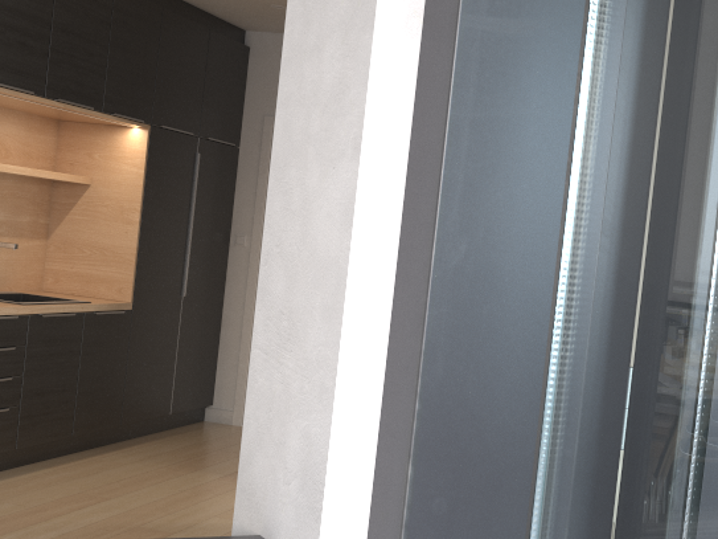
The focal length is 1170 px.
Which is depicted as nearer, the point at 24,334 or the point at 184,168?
the point at 24,334

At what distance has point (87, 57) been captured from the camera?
639cm

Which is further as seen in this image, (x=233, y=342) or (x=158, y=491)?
(x=233, y=342)

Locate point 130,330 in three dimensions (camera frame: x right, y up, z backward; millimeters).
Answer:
(-1341, -361, -7108)

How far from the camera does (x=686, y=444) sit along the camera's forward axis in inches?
32.4

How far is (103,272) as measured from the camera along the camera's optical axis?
7.14 m

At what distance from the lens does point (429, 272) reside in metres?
0.93

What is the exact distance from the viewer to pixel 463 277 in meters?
0.94

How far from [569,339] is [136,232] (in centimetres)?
629

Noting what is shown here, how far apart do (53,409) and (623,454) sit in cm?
588

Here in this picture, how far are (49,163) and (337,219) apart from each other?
6.49m

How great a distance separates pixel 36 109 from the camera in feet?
21.6

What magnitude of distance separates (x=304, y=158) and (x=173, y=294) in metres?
6.58

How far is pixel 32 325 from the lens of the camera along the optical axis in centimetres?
619

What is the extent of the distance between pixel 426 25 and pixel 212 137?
6936 millimetres

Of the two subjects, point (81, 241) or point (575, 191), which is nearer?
point (575, 191)

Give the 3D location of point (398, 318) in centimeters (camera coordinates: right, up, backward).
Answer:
(3, -4, -97)

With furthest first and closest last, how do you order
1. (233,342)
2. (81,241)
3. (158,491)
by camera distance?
(233,342), (81,241), (158,491)

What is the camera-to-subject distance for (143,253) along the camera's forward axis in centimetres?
715

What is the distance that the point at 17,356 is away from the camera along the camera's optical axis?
20.0 feet

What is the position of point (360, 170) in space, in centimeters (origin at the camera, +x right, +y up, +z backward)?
(0, 8, -96)

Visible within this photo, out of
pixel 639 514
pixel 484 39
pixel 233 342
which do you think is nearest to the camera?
pixel 639 514

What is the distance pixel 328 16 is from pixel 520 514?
0.46 metres
